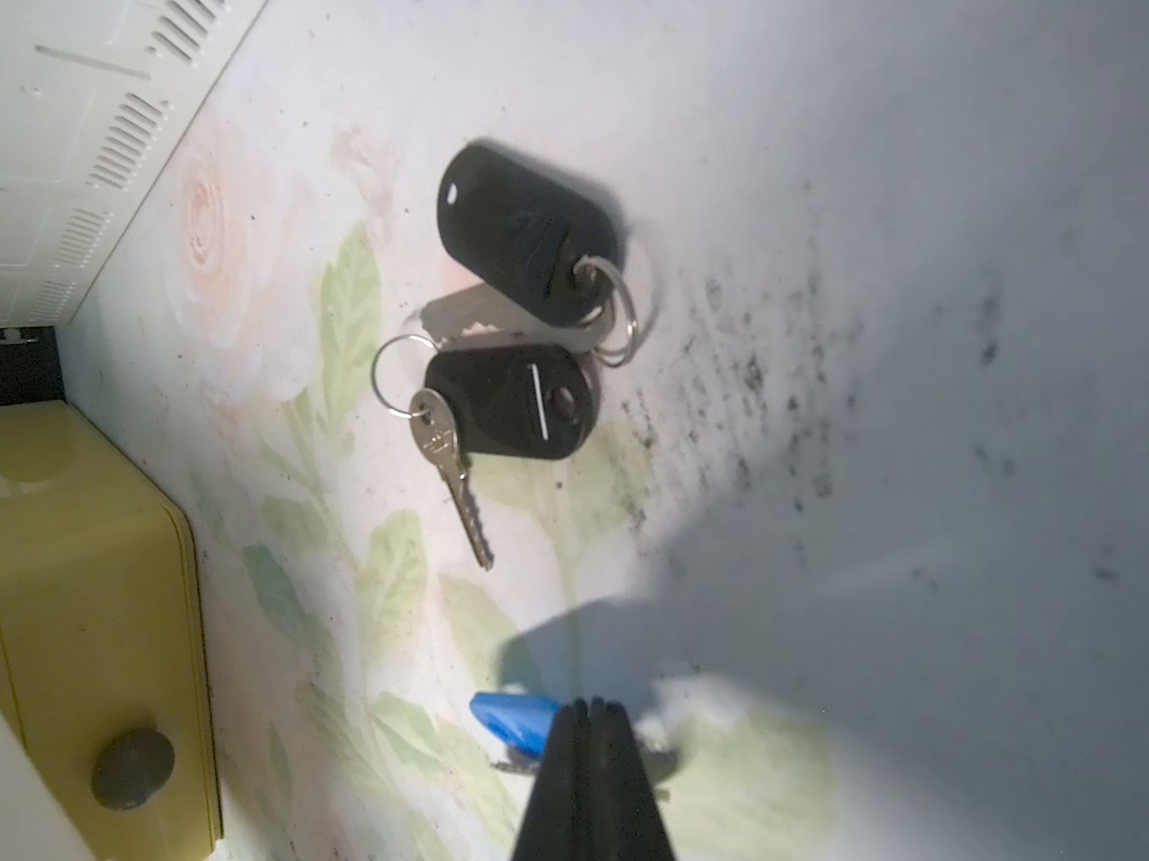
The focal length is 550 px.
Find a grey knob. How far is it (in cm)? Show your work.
Pixel: (134, 767)
Endpoints: (108, 745), (155, 793)
Size in the image = sqrt((155 - 108)^2 + (793 - 745)^2) = 67 px
Actual size ≈ 2.8 cm
Distance from the camera = focal length * actual size / size in the image = 550 * 2.8 / 67 = 23.0 cm
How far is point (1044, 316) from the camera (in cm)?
6.5
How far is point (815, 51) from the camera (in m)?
0.07
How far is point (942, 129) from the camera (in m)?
0.07
